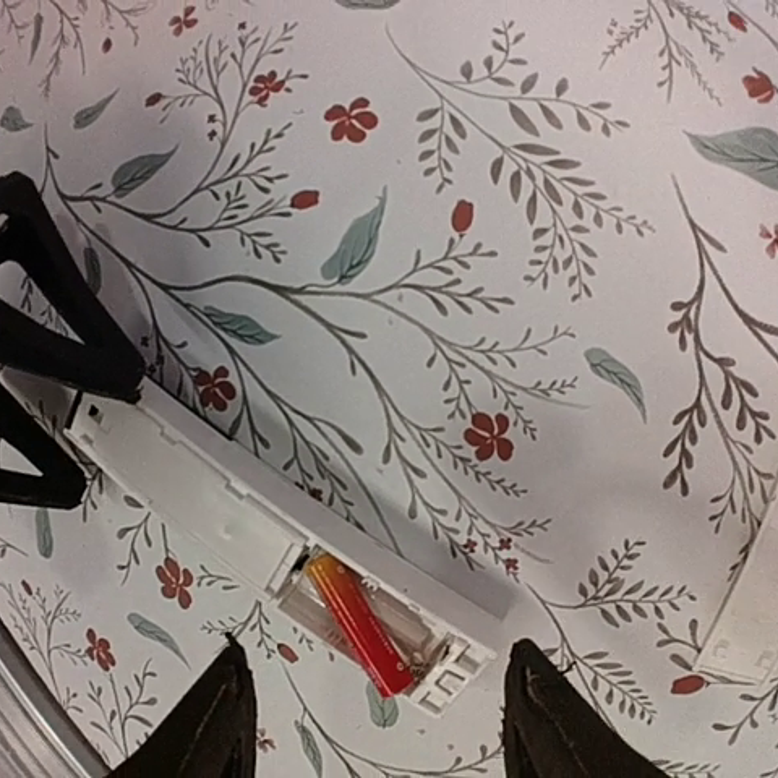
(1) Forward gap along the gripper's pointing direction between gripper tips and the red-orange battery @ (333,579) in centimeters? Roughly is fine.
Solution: 4 centimeters along the approach axis.
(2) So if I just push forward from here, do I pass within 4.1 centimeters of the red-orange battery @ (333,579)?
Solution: Yes.
